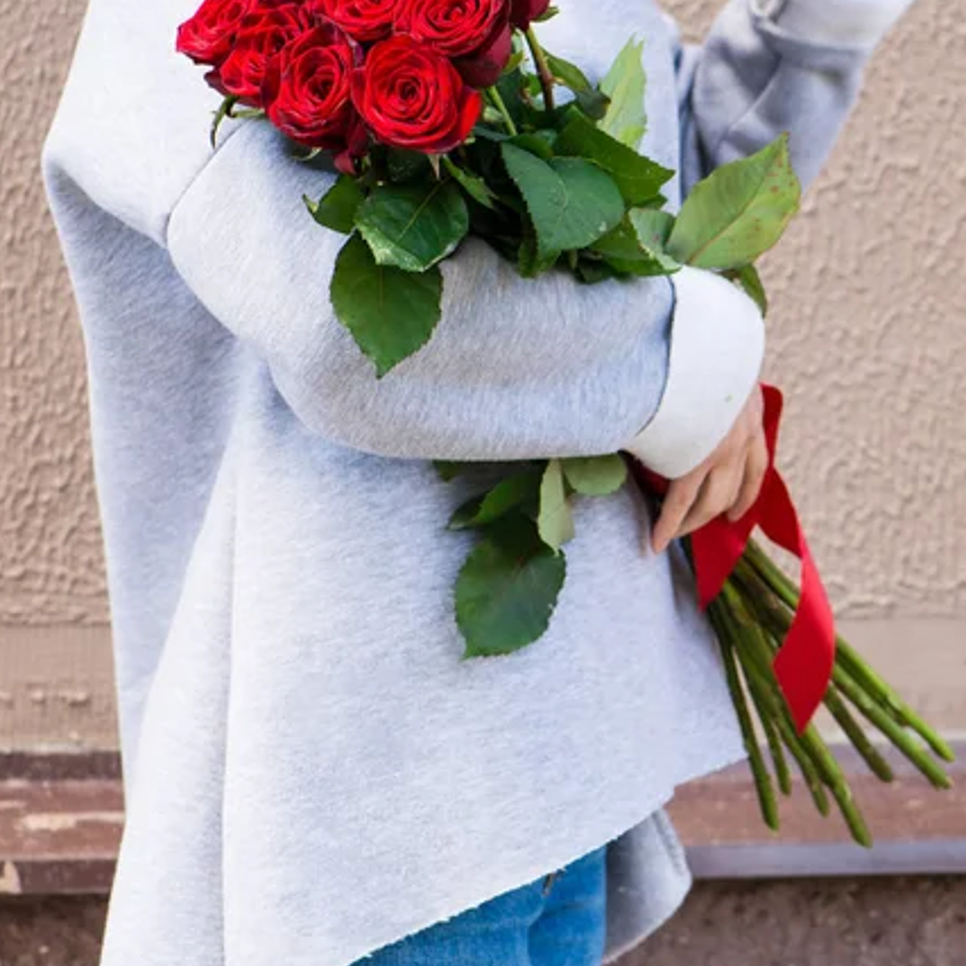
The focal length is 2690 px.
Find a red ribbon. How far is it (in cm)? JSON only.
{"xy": [783, 532], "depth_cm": 166.9}
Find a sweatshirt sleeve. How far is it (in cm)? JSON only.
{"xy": [283, 256], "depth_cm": 133.0}
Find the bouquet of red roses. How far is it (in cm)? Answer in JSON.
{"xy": [550, 197], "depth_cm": 129.9}
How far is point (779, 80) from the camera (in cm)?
173.4
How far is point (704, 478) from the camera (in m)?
1.526
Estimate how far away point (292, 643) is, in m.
1.426
